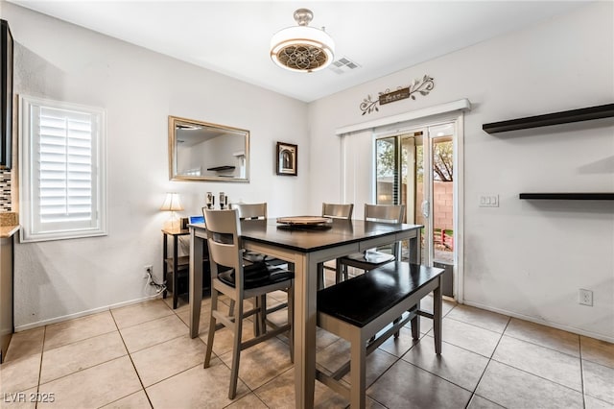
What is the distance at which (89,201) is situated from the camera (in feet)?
8.57

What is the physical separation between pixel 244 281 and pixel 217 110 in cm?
260

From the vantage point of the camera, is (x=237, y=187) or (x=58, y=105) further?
(x=237, y=187)

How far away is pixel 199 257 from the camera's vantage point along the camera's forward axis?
220 cm

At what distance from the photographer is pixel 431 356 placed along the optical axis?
1944 mm

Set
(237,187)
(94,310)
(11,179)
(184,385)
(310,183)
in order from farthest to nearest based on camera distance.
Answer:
1. (310,183)
2. (237,187)
3. (94,310)
4. (11,179)
5. (184,385)

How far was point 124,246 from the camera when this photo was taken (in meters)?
2.81

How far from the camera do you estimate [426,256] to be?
10.8 ft

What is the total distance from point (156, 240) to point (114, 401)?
1773mm

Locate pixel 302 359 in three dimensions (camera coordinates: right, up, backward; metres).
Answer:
(-0.02, -0.78, -1.36)

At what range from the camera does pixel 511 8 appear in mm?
2301

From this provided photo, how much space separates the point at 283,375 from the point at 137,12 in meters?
3.17

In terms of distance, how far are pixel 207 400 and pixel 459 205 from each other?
2884 millimetres

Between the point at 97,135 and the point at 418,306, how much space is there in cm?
337

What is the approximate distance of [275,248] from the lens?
4.85ft

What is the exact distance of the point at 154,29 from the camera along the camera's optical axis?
2602 mm

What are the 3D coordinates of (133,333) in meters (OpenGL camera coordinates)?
(-1.45, -1.08, -2.25)

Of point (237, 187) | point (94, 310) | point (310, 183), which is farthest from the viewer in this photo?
point (310, 183)

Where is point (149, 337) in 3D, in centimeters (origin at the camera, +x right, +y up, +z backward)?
(-129, -109, -219)

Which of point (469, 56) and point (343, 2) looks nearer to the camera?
point (343, 2)

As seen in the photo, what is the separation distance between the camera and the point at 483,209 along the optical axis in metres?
2.80

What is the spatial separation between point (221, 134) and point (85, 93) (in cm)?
138
